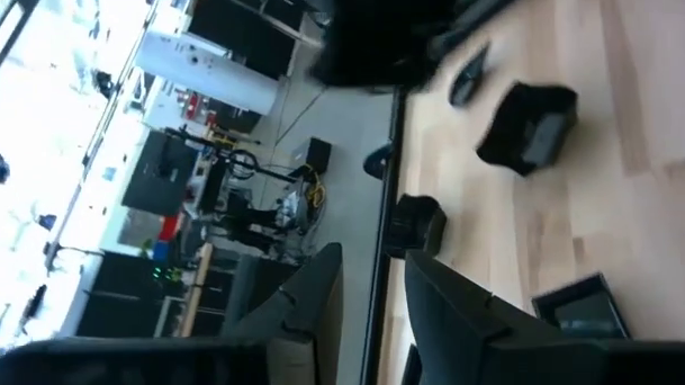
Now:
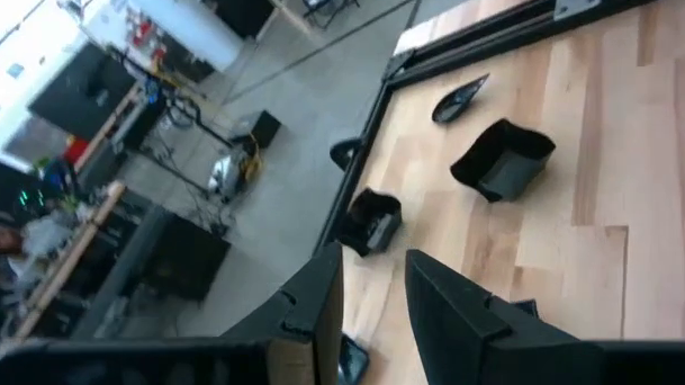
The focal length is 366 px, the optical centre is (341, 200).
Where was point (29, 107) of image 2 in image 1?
[122, 202]
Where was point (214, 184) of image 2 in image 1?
[287, 220]
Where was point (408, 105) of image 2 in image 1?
[425, 96]
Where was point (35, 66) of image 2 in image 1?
[122, 165]
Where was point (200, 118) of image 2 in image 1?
[259, 165]
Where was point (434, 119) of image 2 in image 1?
[452, 103]
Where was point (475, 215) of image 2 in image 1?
[517, 193]
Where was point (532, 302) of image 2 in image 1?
[600, 275]
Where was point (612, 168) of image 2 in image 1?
[654, 97]
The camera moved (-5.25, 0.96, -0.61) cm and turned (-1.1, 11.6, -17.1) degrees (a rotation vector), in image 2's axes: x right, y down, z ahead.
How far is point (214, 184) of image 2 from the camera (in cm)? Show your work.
In image 1: (287, 220)
Lens distortion: small
With the camera's turn undone = (287, 220) rotated by (1.1, -11.6, 17.1) degrees = (206, 185)
Parallax in x = 206 - 214 = -8 px, too small to triangulate
Estimated depth: about 334.5 cm
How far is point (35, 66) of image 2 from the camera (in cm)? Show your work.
In image 1: (122, 165)
Lens distortion: small
With the camera's turn undone = (122, 165) rotated by (1.1, -11.6, 17.1) degrees = (32, 67)
Parallax in x = 32 - 35 = -3 px, too small to triangulate
Estimated depth: about 392.7 cm
